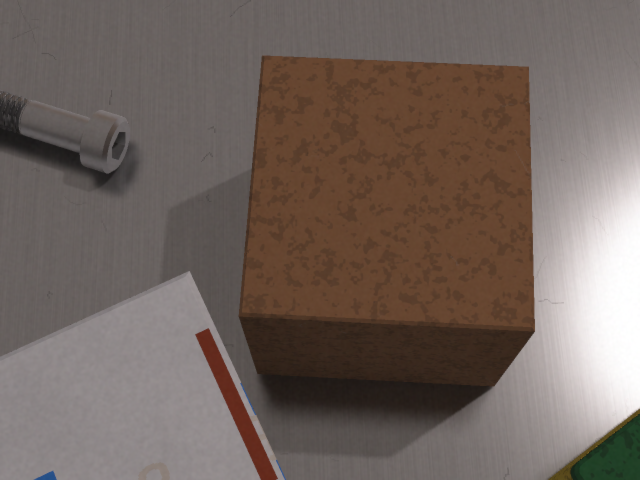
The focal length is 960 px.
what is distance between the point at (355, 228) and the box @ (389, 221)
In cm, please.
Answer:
0.9 cm.
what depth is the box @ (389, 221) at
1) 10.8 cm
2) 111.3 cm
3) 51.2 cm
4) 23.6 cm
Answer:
4
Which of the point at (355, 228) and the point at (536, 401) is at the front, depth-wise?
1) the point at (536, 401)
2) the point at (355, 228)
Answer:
2
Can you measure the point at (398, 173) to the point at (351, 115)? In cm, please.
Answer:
2.0 cm.
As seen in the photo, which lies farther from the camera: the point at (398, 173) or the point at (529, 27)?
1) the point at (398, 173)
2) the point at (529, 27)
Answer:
2
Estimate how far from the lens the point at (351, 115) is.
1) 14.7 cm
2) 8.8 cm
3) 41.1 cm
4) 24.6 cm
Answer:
4
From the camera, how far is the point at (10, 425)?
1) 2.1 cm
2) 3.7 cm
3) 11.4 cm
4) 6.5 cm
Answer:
3
